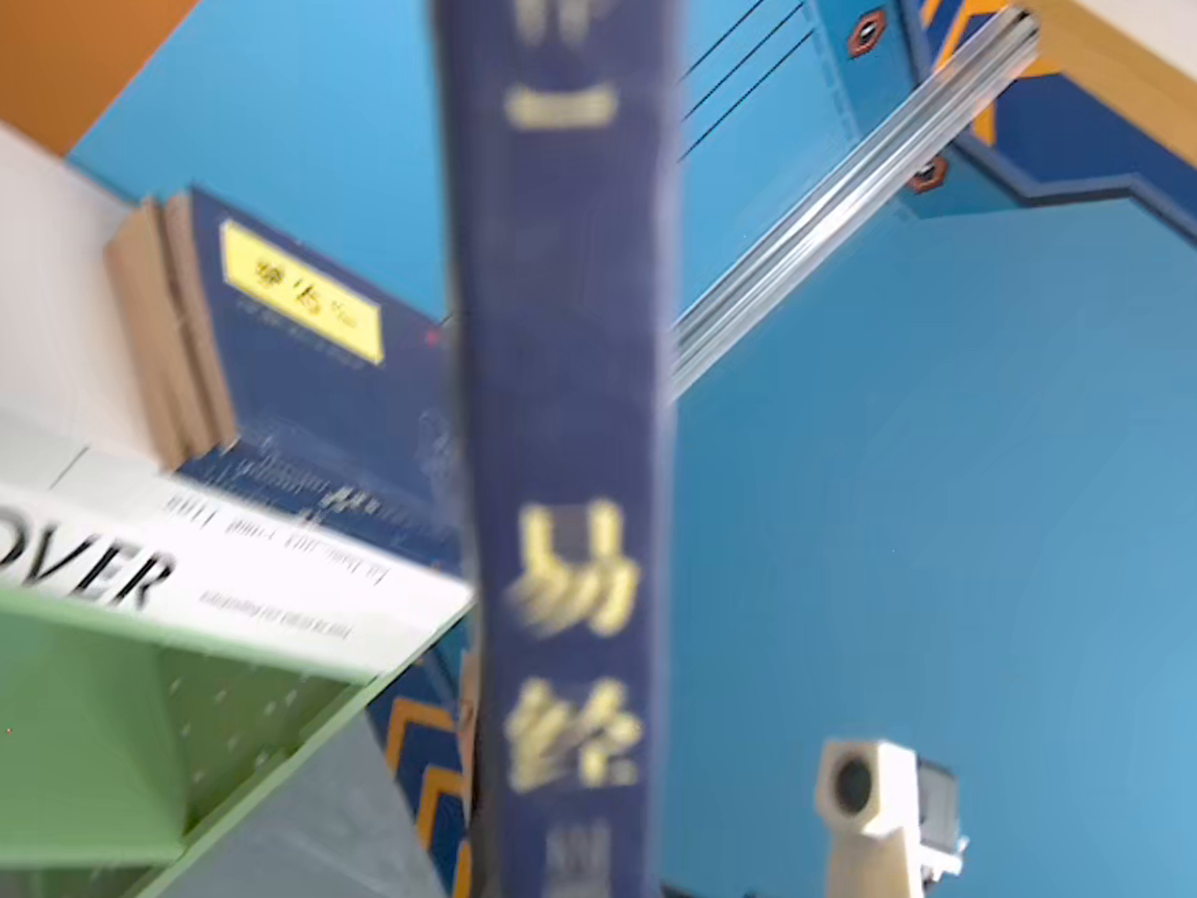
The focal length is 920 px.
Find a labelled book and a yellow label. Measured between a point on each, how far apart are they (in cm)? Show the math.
Labelled book: at (291, 388), depth ≈ 36.9 cm
Yellow label: at (264, 269), depth ≈ 39.3 cm
Gap in the image plane ≈ 5.2 cm
Depth gap = 39.3 - 36.9 = 2.4 cm
Distance = √(gap in the image plane² + depth gap²) = √(5.2² + 2.4²) = 5.7 cm
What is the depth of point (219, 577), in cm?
36.7
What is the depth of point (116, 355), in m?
0.344
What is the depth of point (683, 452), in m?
0.965
